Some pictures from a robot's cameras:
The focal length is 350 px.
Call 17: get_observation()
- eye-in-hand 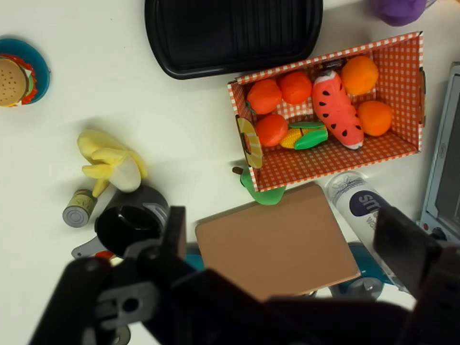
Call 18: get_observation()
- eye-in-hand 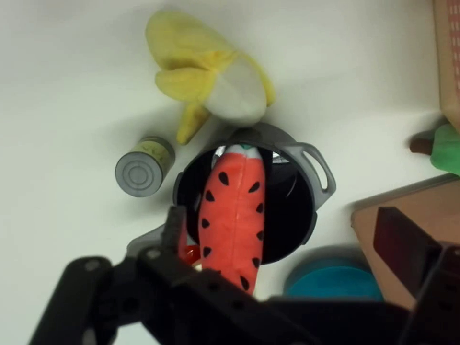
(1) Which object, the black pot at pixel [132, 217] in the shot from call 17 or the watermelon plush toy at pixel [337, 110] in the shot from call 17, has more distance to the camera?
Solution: It's the black pot.
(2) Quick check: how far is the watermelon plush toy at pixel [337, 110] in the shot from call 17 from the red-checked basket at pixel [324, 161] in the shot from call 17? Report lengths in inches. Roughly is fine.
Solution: About 3 inches.
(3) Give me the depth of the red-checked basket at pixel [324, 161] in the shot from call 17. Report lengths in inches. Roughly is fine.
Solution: 23 inches, roughly.
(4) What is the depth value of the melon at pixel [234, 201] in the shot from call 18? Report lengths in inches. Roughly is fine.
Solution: That's 11 inches.
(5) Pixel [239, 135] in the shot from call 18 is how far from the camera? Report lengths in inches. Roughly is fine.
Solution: The depth is 11 inches.
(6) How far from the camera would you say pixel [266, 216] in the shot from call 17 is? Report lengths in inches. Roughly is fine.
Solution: Looks like 26 inches.
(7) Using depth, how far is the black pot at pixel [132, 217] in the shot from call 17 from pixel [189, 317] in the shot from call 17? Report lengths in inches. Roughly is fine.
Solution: My estimate is 23 inches.
